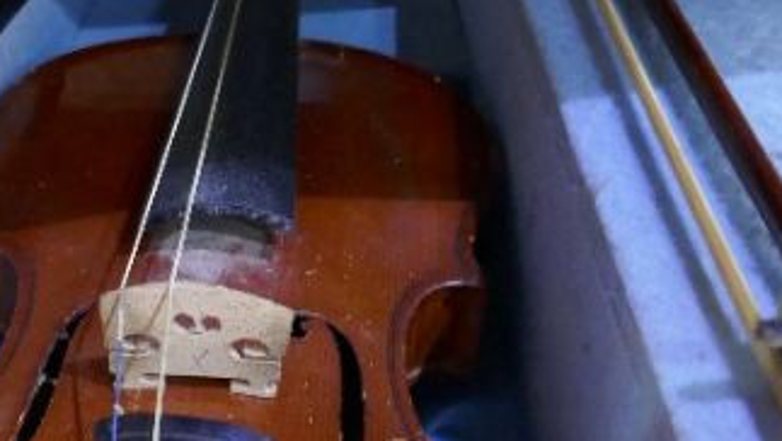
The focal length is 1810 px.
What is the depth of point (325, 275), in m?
0.481
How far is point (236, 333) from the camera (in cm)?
44.8
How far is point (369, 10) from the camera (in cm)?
66.9
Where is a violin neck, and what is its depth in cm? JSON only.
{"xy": [245, 73], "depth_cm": 54.8}
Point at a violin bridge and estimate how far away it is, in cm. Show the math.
Pixel: (194, 335)
Edges: (100, 325), (286, 345)
Size in pixels = √((286 − 100)² + (345 − 325)²) = 187 px
Actual size ≈ 4.6 cm
Depth = focal length × actual size / size in pixels = 1810 × 4.6 / 187 = 44.5 cm
